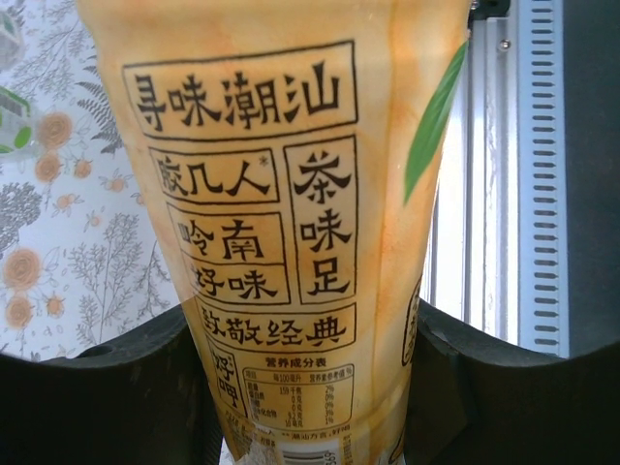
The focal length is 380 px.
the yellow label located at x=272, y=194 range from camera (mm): 60
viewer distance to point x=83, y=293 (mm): 366
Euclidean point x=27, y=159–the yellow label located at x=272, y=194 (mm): 447
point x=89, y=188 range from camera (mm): 382
